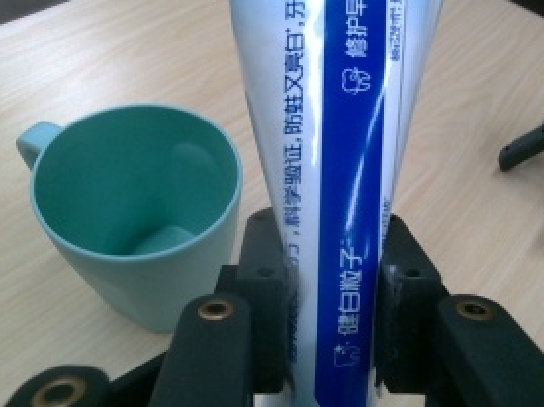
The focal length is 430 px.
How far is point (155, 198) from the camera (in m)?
0.25
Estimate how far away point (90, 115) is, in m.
0.20
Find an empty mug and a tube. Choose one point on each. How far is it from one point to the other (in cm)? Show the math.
Empty mug: at (133, 210), depth ≈ 24.9 cm
Tube: at (337, 176), depth ≈ 8.1 cm
Difference in the image plane ≈ 9.6 cm
Depth difference = 24.9 - 8.1 = 16.8 cm
Distance = √(difference in the image plane² + depth difference²) = √(9.6² + 16.8²) = 19.3 cm
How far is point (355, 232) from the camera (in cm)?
8.2
